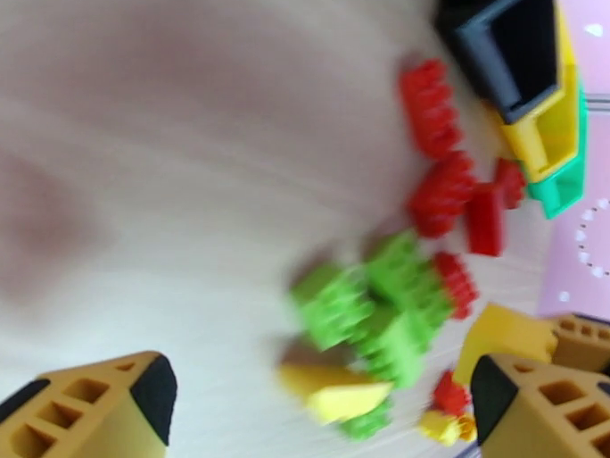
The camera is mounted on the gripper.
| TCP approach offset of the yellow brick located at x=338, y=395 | 0.044 m. |
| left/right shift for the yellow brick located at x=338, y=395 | Right by 0.007 m. |
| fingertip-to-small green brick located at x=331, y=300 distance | 0.084 m. |
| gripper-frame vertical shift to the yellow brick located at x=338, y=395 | Down by 0.080 m. |
